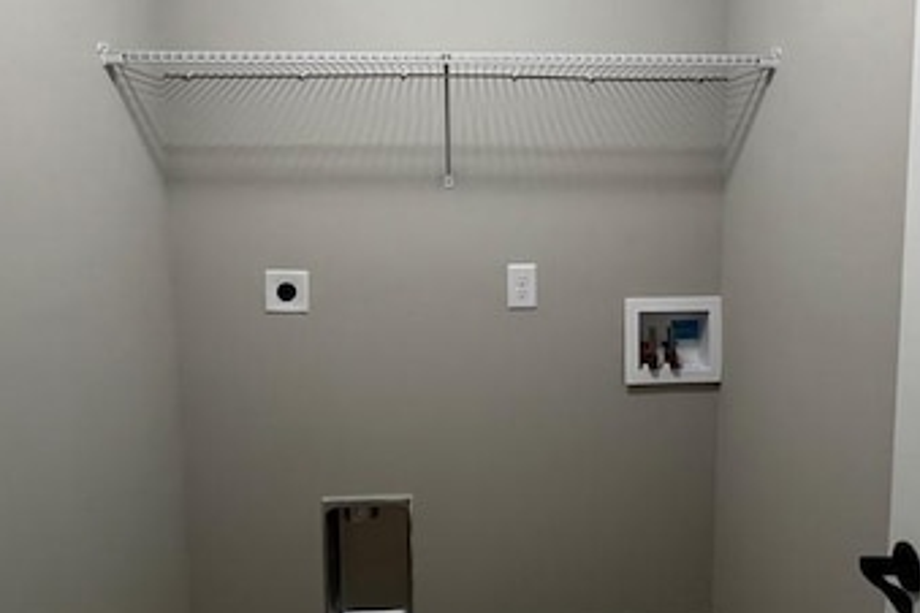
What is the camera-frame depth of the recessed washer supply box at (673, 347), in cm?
206.6
